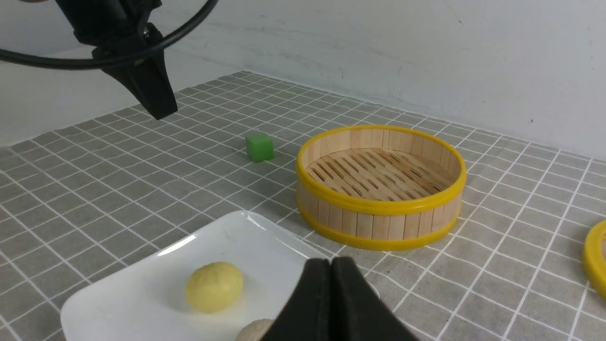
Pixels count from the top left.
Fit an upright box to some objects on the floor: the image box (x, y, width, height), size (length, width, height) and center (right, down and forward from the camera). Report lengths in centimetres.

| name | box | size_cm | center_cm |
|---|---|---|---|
| yellow round object | [185, 262, 58, 51] | [5.6, 3.0, 4.0] | [-8.7, 12.1, 42.4] |

